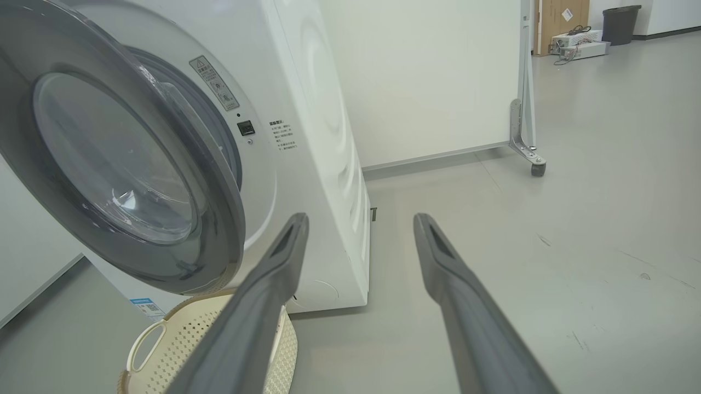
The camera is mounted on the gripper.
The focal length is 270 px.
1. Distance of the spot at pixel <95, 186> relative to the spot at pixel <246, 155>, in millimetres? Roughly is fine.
approx. 299 mm
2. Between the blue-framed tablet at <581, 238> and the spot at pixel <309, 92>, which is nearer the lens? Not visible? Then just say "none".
none
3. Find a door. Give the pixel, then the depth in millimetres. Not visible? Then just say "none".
<230, 219>, 330 mm
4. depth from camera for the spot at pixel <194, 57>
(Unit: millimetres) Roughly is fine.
approx. 349 mm
